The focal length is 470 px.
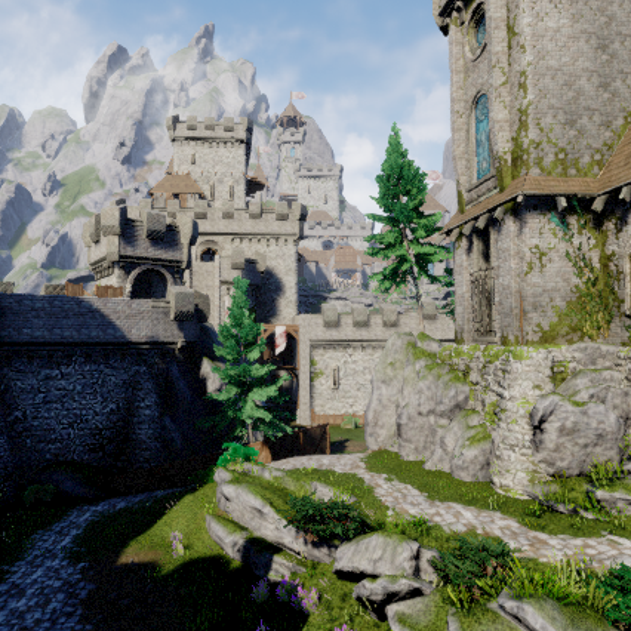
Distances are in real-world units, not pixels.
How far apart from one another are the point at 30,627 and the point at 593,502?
1648 centimetres

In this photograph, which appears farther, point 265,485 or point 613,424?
point 265,485

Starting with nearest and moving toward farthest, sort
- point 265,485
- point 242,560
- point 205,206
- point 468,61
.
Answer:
point 242,560, point 265,485, point 468,61, point 205,206

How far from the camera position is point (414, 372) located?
83.2ft

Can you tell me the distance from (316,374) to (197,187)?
31654 mm

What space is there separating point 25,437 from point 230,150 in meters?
50.9

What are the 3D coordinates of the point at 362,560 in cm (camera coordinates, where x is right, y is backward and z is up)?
(117, -1269, -647)

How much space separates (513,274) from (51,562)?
2039 cm

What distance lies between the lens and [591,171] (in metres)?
19.5

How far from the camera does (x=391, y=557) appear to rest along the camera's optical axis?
481 inches

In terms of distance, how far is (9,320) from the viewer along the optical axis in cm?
2315

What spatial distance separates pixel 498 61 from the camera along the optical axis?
20.3 m

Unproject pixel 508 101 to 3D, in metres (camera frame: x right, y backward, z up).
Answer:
(7.79, -20.28, 8.77)

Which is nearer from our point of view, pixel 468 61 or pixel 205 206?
pixel 468 61

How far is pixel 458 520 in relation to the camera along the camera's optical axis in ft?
48.1

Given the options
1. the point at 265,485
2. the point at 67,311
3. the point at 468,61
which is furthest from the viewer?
the point at 67,311

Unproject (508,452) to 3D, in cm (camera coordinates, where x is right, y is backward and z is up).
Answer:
(665, -1730, -479)

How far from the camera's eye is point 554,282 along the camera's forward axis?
1900cm

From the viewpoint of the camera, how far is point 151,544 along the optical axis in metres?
17.9

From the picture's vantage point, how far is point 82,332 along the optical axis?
1002 inches

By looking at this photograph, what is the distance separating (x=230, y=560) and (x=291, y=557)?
2773 millimetres

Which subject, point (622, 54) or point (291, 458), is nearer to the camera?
point (622, 54)

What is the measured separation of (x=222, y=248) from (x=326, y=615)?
144ft
